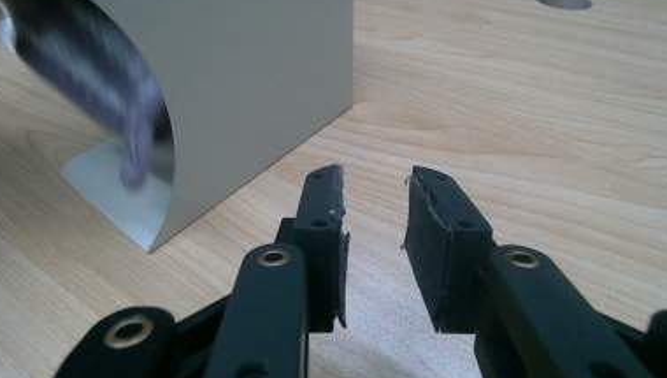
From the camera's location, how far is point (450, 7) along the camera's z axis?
0.340m

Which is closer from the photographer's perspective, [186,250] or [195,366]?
[195,366]

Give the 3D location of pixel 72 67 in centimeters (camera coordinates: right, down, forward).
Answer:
(-9.7, -4.5, 14.4)

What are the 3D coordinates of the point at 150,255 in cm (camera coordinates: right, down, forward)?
(-7.4, 2.7, 15.6)

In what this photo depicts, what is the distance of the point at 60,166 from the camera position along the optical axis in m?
0.198

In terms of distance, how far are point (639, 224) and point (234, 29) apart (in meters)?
0.188

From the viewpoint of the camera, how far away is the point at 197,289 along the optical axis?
145 mm

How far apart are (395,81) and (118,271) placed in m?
0.190

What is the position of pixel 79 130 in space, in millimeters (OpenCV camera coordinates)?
(-144, -33, 220)

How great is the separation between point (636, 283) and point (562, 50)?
0.205 metres

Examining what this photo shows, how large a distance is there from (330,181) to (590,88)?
0.754 feet

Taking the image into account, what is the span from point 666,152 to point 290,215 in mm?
197

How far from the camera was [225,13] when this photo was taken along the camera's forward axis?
14.2 centimetres

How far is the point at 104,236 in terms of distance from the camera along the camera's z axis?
16.4cm

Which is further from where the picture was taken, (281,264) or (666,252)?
(666,252)

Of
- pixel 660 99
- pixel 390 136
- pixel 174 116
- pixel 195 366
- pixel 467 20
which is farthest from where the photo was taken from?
pixel 467 20

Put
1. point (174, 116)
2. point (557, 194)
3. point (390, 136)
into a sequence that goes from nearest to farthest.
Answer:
1. point (174, 116)
2. point (557, 194)
3. point (390, 136)

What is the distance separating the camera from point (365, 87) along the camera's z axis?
0.809ft

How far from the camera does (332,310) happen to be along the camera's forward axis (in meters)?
0.079

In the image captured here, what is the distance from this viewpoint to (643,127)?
0.209 meters

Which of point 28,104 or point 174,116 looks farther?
point 28,104

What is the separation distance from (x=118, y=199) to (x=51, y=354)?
71 mm

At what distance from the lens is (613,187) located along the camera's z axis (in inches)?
6.94
